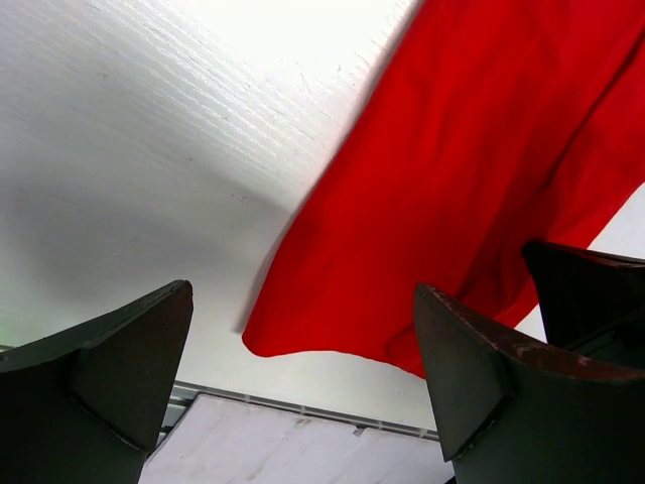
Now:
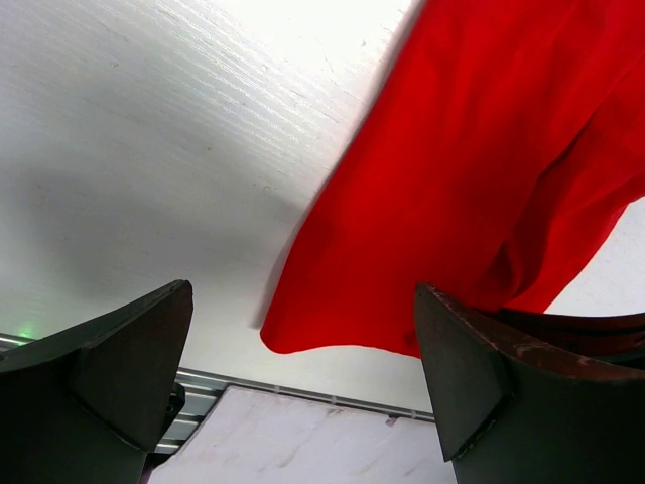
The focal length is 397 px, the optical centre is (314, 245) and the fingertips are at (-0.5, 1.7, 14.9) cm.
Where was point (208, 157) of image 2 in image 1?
[189, 168]
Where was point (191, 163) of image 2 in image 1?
[173, 172]
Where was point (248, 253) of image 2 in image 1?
[227, 260]
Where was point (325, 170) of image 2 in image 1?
[301, 183]
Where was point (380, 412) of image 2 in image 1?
[347, 423]
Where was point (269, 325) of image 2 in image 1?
[252, 329]
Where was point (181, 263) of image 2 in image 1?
[160, 268]
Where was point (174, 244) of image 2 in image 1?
[154, 249]
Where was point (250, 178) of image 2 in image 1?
[229, 189]
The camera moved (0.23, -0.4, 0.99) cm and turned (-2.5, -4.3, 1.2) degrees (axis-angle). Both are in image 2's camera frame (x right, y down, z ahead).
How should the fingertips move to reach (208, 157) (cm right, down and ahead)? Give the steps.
Same point in image 1: (189, 168)
Lens distortion: small
With the camera's turn undone = (189, 168) rotated by (2.5, 4.3, -1.2) degrees = (218, 154)
Shift in x = 218 - 208 = 10 px
Pixels from centre = 218 - 314 = -96 px
Depth = (focal length · move right - pixels from centre · move ahead) / shift = (397 · 0.23 - (-96) · 0.99) / 10 = (91.31 - (-95.04)) / 10 = 186.35 / 10 = 18.6 cm
Right of the camera = (x - centre x) · depth / focal length = (208 - 314) · 18.6 / 397 = -5.0 cm
Down from the camera = (y - centre y) · depth / focal length = (157 - 245) · 18.6 / 397 = -4.1 cm
Offset = (right, down, depth) - fingertips = (-5.0, -4.1, 18.6) - (-0.5, 1.7, 14.9) = (-4.5, -5.8, 3.7) cm
Is that point where the fingertips would close? no
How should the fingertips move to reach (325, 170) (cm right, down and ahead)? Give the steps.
Same point in image 1: (301, 183)
Lens distortion: small
With the camera's turn undone = (301, 183) rotated by (2.5, 4.3, -1.2) degrees = (329, 165)
Shift in y = 165 - 170 = -5 px, too small to triangulate
Depth ≈ 19.9 cm
Right of the camera = (x - centre x) · depth / focal length = (325 - 314) · 19.9 / 397 = 0.6 cm
Down from the camera = (y - centre y) · depth / focal length = (170 - 245) · 19.9 / 397 = -3.8 cm
Offset = (right, down, depth) - fingertips = (0.6, -3.8, 19.9) - (-0.5, 1.7, 14.9) = (1.1, -5.5, 5.0) cm
Is that point where the fingertips would close? no
